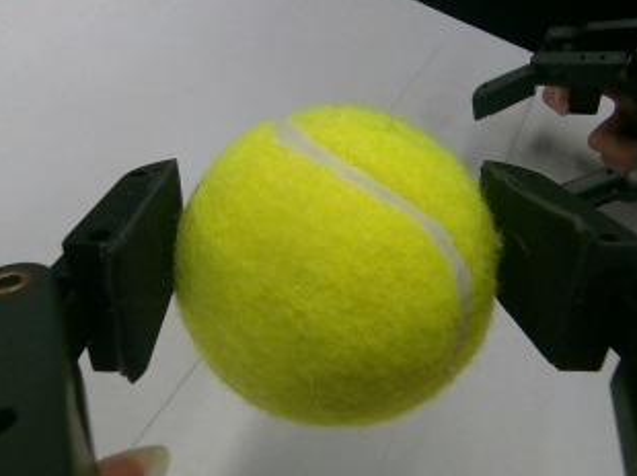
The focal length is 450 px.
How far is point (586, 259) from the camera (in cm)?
7.6
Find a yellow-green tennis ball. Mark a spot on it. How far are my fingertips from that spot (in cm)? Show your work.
Where the fingertips would meet: pixel (319, 210), depth ≈ 10.8 cm
Yellow-green tennis ball: pixel (338, 245), depth ≈ 7.8 cm
Forward = object depth − fingertip depth = 7.8 − 10.8 = -3.0 cm
Right of the fingertips ≈ 0.2 cm
Down from the fingertips ≈ 0.7 cm
Distance = √(forward² + right² + down²) = √((-3.0)² + 0.2² + 0.7²) = 3.1 cm
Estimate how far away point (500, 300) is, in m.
0.102
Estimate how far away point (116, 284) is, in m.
0.076
